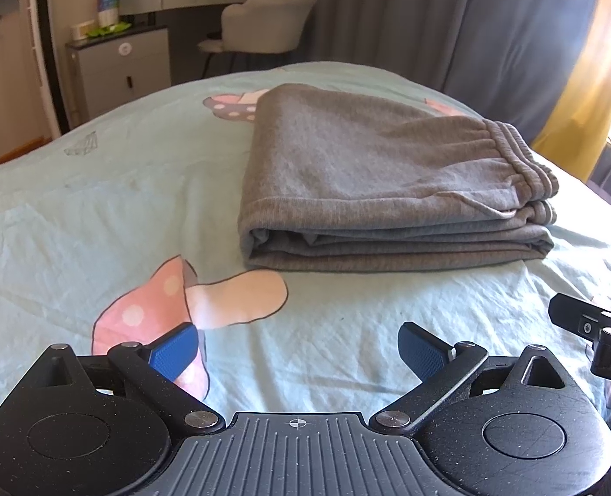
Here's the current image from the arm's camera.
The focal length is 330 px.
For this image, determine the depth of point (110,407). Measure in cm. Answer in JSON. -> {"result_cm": 5.7}
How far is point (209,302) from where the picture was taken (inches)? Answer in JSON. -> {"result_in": 8.4}
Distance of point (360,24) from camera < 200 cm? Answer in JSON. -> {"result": true}
